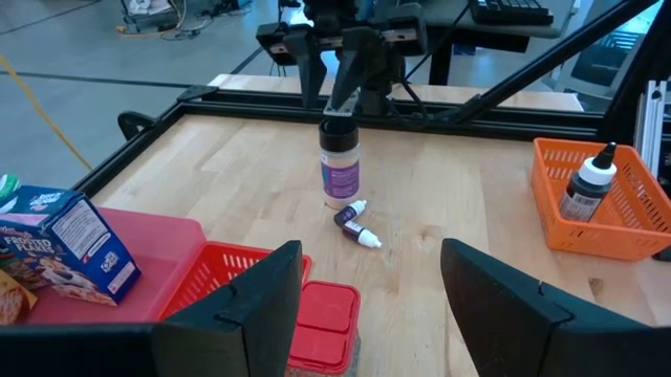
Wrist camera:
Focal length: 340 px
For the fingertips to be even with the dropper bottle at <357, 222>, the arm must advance 29 centimeters.
